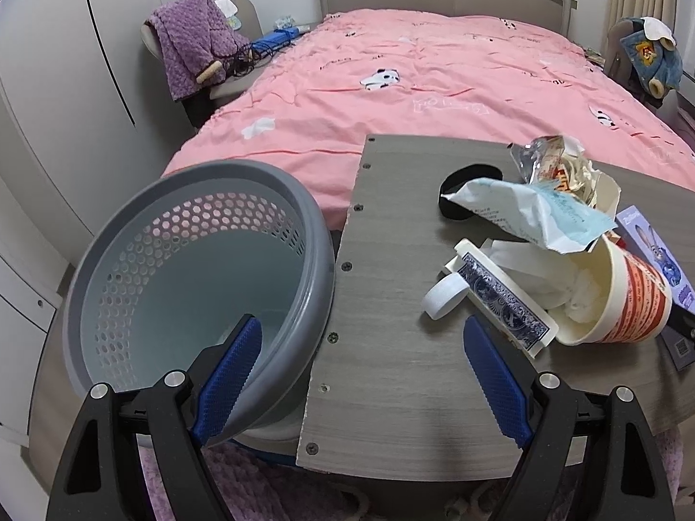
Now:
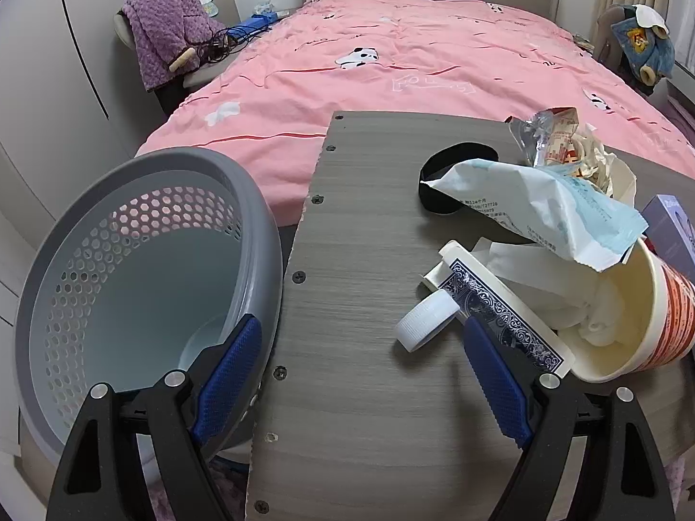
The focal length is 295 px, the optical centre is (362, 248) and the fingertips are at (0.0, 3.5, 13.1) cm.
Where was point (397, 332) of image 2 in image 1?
[423, 305]
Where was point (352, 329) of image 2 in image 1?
[388, 304]
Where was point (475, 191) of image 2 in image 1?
[481, 202]
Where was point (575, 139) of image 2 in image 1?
[566, 160]
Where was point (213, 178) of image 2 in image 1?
[266, 186]
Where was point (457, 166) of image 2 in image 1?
[468, 183]
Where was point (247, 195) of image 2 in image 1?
[306, 203]
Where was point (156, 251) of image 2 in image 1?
[198, 252]
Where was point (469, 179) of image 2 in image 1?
[477, 194]
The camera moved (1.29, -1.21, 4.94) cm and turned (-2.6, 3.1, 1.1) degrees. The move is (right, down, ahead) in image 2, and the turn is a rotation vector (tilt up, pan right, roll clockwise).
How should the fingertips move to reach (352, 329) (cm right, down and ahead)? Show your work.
Same point in image 1: (388, 304)
Lens distortion: small
With the camera's turn undone = (388, 304) rotated by (2.6, -3.1, -1.1) degrees = (373, 290)
Disparity in y = 290 − 329 = -39 px
Pixels from centre = 290 − 248 = 42 px
Depth = (focal length × move down − pixels from centre × move ahead) ÷ disparity = (295 × (-1.21) − 42 × 4.94) ÷ (-39) = (-356.95 − 207.48) ÷ (-39) = -564.43 ÷ (-39) = 14.5 cm
Right of the camera = (x − centre x) × depth ÷ focal length = (352 − 362) × 14.5 ÷ 295 = -0.5 cm
Down from the camera = (y − centre y) × depth ÷ focal length = (329 − 248) × 14.5 ÷ 295 = 4.0 cm
From the fingertips = (right, down, depth) − fingertips = (-0.5, 4.0, 14.5) − (0.0, 3.5, 13.1) = (-0.5, 0.5, 1.4) cm
Between the fingers? maybe
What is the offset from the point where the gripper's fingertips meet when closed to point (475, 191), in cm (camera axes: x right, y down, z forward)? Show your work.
Same point in image 1: (481, 202)
Lens distortion: too large to triangulate
Estimated depth ≈ 13.9 cm
Right of the camera ≈ 5.7 cm
Down from the camera ≈ -2.9 cm
From the fingertips = (right, down, depth) − fingertips = (5.7, -2.9, 13.9) − (0.0, 3.5, 13.1) = (5.7, -6.4, 0.8) cm
Between the fingers? no
